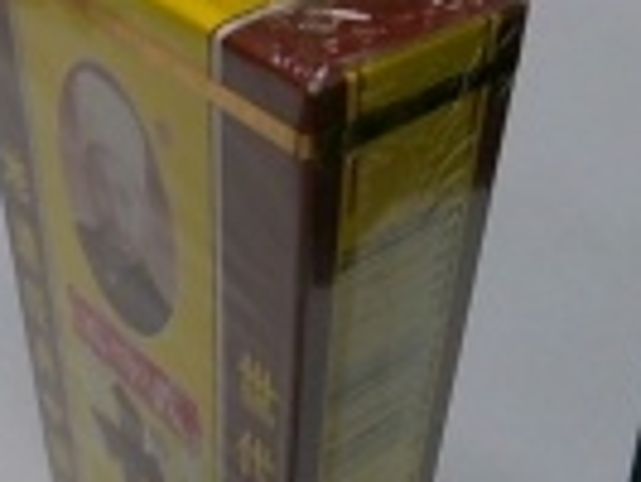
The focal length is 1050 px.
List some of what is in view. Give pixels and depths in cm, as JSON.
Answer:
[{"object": "box", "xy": [204, 296], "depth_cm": 10.7}]

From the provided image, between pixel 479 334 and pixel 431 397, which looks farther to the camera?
pixel 479 334

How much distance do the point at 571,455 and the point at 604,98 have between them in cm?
14.2

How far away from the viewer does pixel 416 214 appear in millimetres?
99

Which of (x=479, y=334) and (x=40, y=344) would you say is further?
(x=479, y=334)

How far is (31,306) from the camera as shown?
146mm

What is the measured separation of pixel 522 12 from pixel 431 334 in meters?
0.034

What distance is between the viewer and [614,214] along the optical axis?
0.281m

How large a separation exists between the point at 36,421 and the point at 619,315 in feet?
0.436

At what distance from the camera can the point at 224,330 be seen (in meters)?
0.107

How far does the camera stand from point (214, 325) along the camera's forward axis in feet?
0.356

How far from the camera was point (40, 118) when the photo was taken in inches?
4.64

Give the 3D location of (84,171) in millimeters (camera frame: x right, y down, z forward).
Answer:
(-26, -8, 115)

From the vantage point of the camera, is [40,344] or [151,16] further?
[40,344]

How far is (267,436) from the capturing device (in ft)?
0.359

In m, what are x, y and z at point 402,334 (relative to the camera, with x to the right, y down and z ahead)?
(0.008, 0.010, 0.108)

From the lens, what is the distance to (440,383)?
4.67 inches

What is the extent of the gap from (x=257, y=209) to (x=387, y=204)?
1.2 cm
